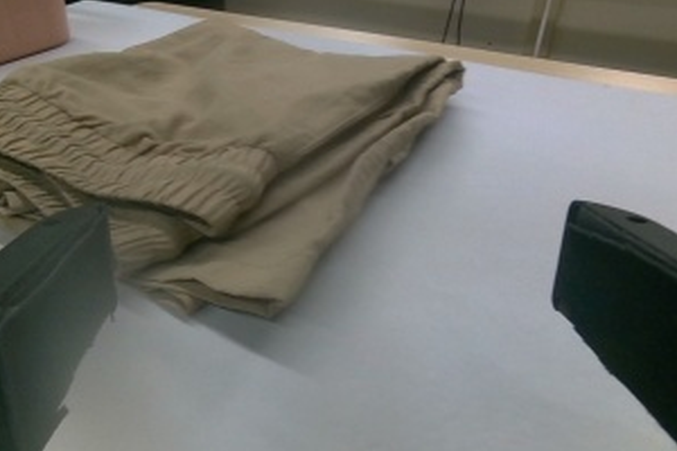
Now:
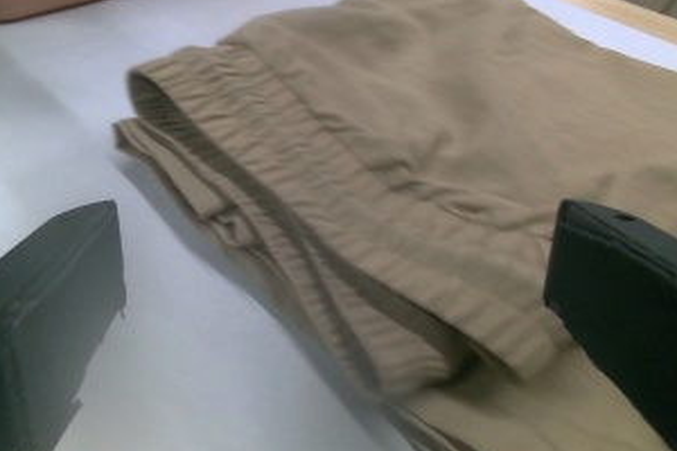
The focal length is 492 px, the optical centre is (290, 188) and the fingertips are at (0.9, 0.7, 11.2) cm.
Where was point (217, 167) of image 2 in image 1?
out of view
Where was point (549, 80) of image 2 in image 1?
[273, 74]
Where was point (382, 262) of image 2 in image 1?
[115, 188]
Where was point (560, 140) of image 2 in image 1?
[274, 106]
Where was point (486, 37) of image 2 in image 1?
[221, 55]
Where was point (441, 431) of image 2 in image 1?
[168, 281]
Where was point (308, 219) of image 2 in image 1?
[60, 175]
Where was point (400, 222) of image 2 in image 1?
[137, 167]
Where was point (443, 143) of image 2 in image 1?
[183, 121]
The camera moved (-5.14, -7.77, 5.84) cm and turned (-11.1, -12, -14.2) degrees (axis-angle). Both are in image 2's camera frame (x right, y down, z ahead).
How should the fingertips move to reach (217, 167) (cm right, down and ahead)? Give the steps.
Match in image 1: out of view, so can't triangulate
Depth ≈ 18.8 cm
Right of the camera = (x - centre x) · depth / focal length = (217 - 290) · 18.8 / 492 = -2.8 cm
Down from the camera = (y - centre y) · depth / focal length = (167 - 188) · 18.8 / 492 = -0.8 cm
From the fingertips = (right, down, depth) - fingertips = (-2.8, -0.8, 18.8) - (0.9, 0.7, 11.2) = (-3.7, -1.5, 7.6) cm
Between the fingers? no
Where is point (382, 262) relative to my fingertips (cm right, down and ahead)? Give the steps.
Match in image 1: (115, 188)
Lens distortion: small
Corrected for the turn = (115, 188) rotated by (11.1, 12, 14.2) degrees = (238, 65)
Disparity in y = 65 - 262 = -197 px
Pixels from centre = 65 - 188 = -123 px
Depth = (focal length · move down - pixels from centre · move ahead) / disparity = (492 · (-7.77) - (-123) · 5.84) / (-197) = (-3822.84 - (-718.32)) / (-197) = -3104.52 / (-197) = 15.8 cm
Right of the camera = (x - centre x) · depth / focal length = (382 - 290) · 15.8 / 492 = 3.0 cm
Down from the camera = (y - centre y) · depth / focal length = (262 - 188) · 15.8 / 492 = 2.4 cm
From the fingertips = (right, down, depth) - fingertips = (3.0, 2.4, 15.8) - (0.9, 0.7, 11.2) = (2.1, 1.7, 4.6) cm
Between the fingers? no
